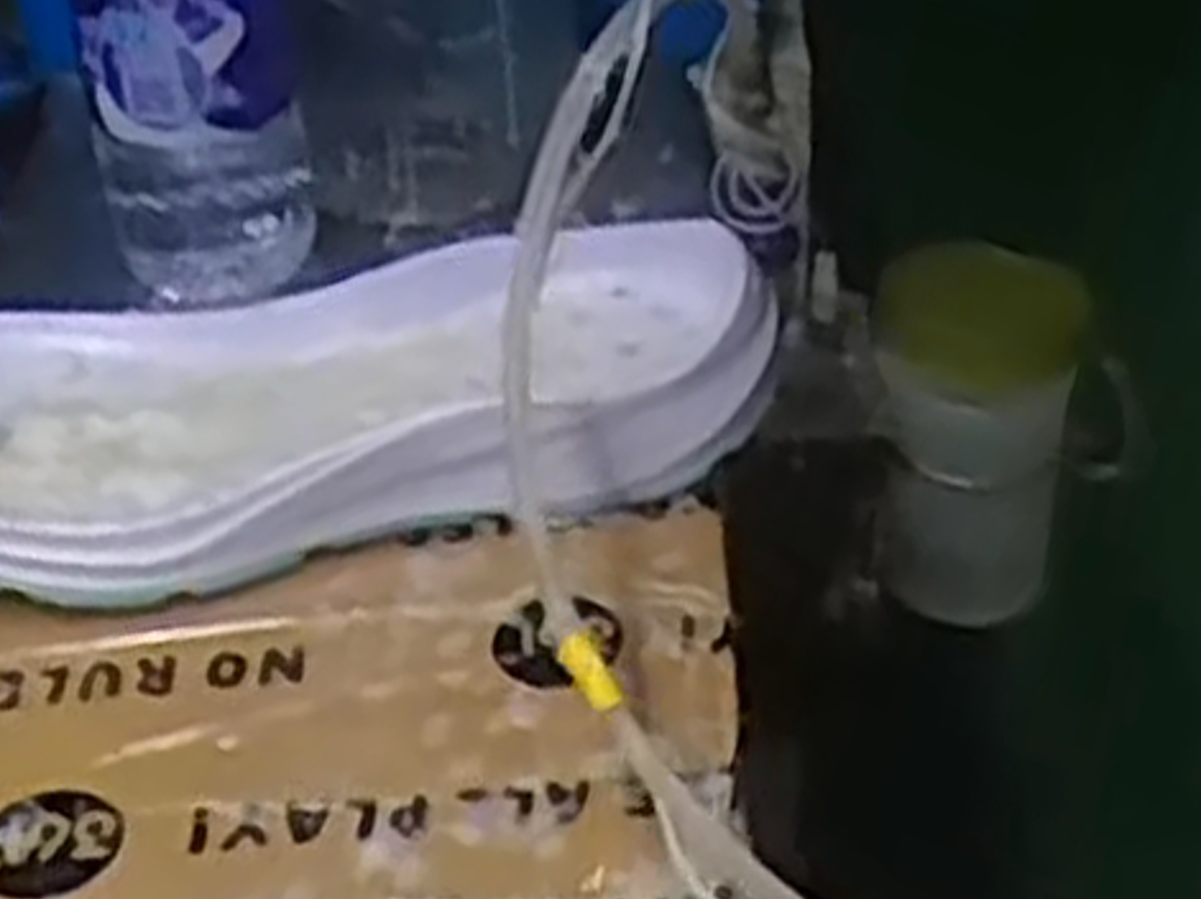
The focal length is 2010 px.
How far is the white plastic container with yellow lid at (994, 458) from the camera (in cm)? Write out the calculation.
Opposite edges: (994, 245), (924, 618)
True size ~ 14.4 cm
Size in pixels = sqrt((994 - 924)**2 + (618 - 245)**2) = 380 px
Distance = focal length * true size / size in pixels = 2010 * 14.4 / 380 = 76.2 cm
